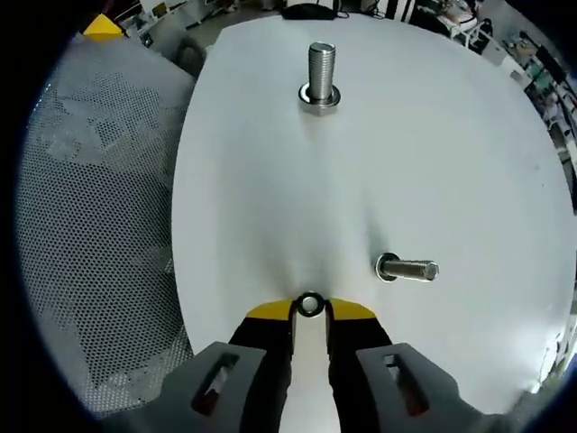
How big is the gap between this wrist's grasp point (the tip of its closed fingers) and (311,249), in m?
0.033

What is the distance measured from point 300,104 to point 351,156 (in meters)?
0.073

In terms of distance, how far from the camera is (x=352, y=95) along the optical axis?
16.1 cm

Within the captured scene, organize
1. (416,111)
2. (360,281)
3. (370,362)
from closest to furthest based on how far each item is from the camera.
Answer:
(370,362) < (360,281) < (416,111)

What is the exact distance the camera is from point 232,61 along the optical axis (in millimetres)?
187

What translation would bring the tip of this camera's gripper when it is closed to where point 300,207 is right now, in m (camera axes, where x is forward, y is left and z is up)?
(0.009, 0.013, 0.062)

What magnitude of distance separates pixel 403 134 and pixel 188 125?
0.714 feet

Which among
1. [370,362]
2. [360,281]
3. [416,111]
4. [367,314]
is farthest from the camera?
[416,111]

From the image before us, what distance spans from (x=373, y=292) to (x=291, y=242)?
0.069 meters

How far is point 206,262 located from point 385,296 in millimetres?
136

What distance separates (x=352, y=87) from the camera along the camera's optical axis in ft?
0.537

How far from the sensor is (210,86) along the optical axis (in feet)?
0.576

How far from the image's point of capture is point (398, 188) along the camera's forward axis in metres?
0.138

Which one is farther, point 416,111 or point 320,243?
point 416,111

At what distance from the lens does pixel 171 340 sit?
11.6 cm

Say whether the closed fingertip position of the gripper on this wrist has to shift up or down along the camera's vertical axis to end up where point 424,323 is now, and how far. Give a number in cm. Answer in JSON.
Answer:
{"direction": "down", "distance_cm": 3.2}

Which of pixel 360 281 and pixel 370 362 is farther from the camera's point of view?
pixel 360 281

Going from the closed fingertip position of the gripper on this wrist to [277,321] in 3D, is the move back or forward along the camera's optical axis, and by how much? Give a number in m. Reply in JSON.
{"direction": "back", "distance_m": 0.051}

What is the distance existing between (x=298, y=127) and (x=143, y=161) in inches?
6.83

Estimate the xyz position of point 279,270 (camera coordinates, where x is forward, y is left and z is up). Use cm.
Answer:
(12.8, 1.6, -3.7)

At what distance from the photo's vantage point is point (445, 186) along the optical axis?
0.137 metres

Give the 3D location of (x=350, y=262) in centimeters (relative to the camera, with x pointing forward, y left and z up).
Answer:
(12.7, -3.2, -3.2)

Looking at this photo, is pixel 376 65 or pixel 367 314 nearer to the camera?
pixel 367 314

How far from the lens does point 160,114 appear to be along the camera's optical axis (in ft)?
0.544

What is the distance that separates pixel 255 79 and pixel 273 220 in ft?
0.545

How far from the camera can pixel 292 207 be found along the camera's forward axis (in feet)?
0.449

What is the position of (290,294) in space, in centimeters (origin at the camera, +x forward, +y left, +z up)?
(12.4, 0.9, -5.4)
